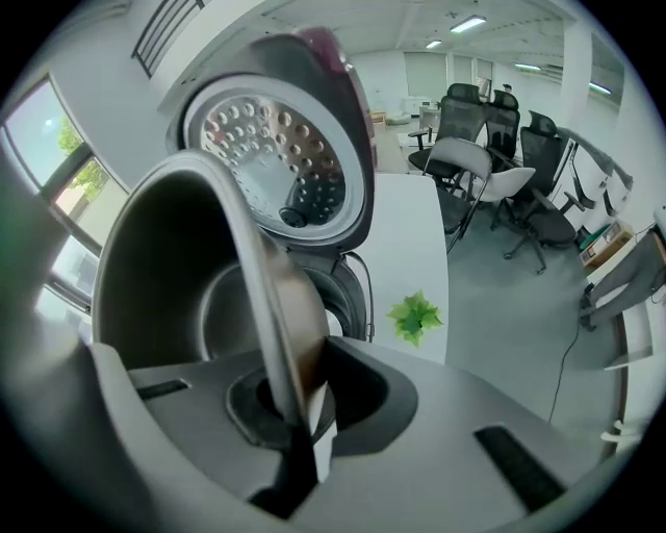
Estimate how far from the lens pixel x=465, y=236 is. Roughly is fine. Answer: Approximately 47 inches.
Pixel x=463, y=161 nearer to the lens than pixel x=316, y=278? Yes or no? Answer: No.
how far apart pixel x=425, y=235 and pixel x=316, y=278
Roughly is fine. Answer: Approximately 16 inches.
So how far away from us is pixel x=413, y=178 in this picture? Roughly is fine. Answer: Approximately 25 inches.
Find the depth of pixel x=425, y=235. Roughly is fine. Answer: Approximately 18 inches.
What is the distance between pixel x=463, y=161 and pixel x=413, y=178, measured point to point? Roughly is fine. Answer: Approximately 22 inches.
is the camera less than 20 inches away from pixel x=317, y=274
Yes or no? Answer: Yes.
